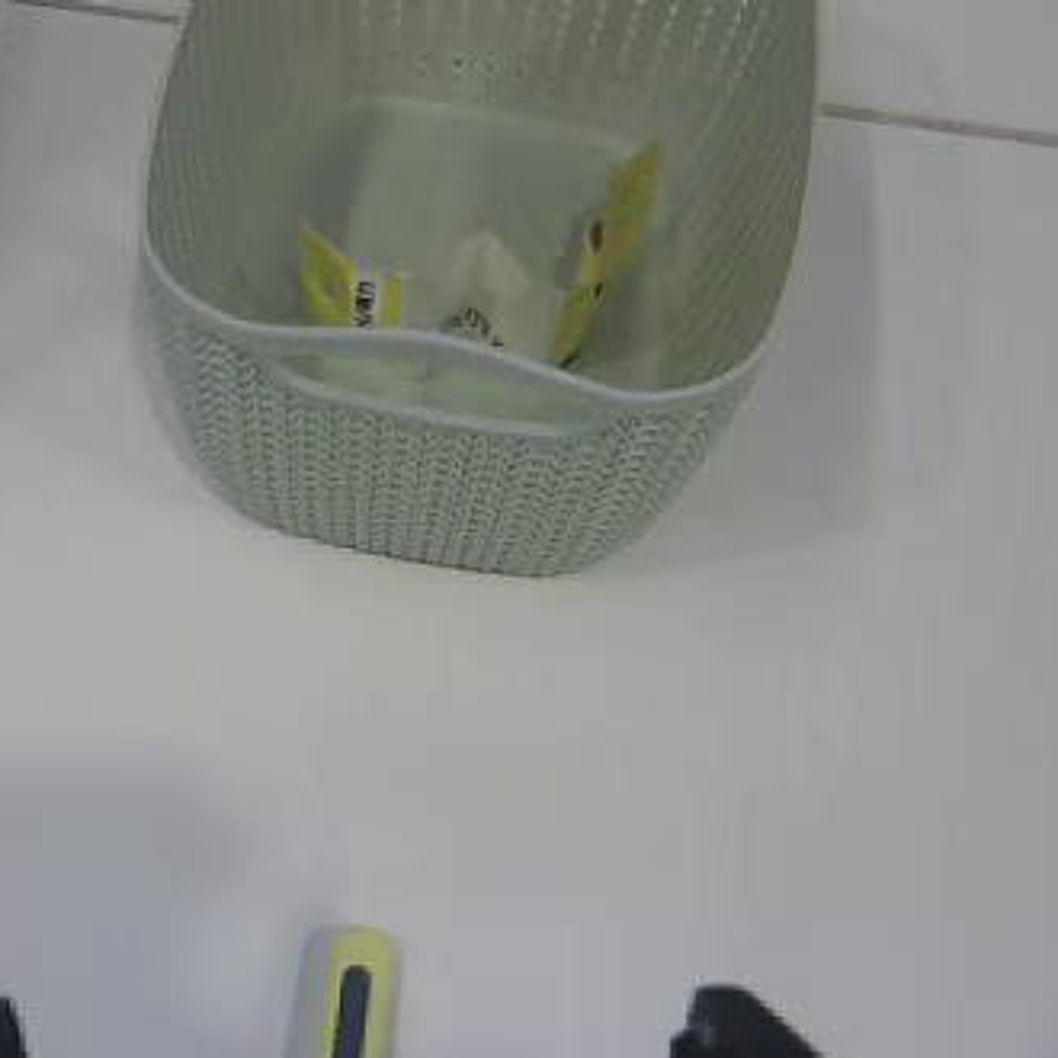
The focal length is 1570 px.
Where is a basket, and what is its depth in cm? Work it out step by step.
Pixel: (418, 447)
Endpoints: (149, 286), (780, 286)
Span in the image = 780 − 149 = 631 px
Real span ≈ 15.0 cm
Distance from the camera = focal length × real span ÷ span in the image = 1570 × 15.0 ÷ 631 = 37.3 cm
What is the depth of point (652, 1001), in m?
0.36
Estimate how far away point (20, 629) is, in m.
0.41
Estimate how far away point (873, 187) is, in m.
0.51
